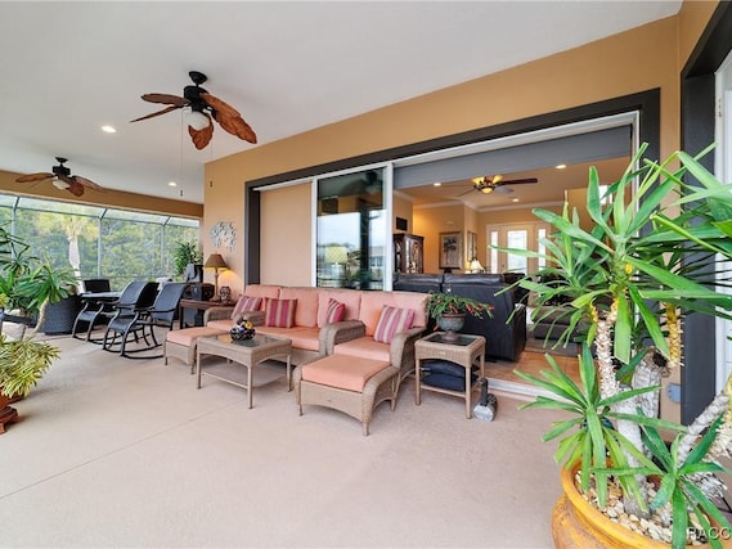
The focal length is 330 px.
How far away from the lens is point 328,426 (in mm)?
2445

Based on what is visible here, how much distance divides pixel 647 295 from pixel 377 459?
1735 mm

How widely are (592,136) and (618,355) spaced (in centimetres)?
302

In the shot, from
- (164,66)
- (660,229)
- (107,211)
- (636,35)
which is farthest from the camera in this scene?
(107,211)

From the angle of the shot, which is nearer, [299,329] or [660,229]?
[660,229]

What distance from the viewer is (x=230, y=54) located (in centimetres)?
305

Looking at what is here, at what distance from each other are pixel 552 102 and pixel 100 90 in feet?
15.6

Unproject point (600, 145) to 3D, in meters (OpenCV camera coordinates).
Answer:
(2.18, -1.20, 3.03)

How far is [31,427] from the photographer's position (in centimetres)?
242

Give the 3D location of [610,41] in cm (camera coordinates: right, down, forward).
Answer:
(203, -193, 270)

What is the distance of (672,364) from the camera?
1.02 metres

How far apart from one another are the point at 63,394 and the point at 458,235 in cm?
793

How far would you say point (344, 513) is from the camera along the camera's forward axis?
156cm

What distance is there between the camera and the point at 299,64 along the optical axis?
319 centimetres

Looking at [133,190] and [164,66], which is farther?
[133,190]

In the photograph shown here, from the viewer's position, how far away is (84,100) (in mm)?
3989

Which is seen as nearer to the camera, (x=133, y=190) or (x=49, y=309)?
(x=49, y=309)

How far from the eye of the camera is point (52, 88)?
145 inches

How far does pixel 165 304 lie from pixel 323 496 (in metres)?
4.05

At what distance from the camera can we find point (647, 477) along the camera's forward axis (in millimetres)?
1107

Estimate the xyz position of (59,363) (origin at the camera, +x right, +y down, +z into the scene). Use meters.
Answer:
(-3.64, 1.06, 3.97)

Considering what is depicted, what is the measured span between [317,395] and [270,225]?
3830 mm

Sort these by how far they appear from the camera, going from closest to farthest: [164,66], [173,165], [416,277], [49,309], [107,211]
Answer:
[164,66], [416,277], [49,309], [173,165], [107,211]
